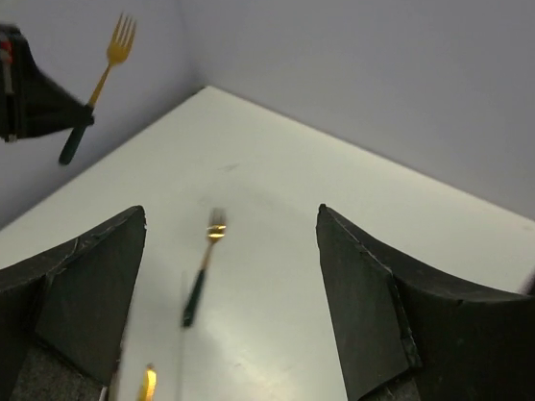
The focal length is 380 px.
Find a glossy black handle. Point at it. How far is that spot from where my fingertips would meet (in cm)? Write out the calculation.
Where the fingertips would meet: at (229, 215), depth ≈ 14.9 cm
Glossy black handle: at (191, 307), depth ≈ 51.5 cm
Forward = object depth − fingertip depth = 51.5 − 14.9 = 36.6 cm
Right of the fingertips ≈ -6.5 cm
Down from the fingertips ≈ 17.1 cm
Total distance = √(forward² + right² + down²) = √(36.6² + (-6.5)² + 17.1²) = 40.9 cm
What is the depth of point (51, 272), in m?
0.082
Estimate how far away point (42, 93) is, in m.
0.373
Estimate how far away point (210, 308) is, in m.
0.517
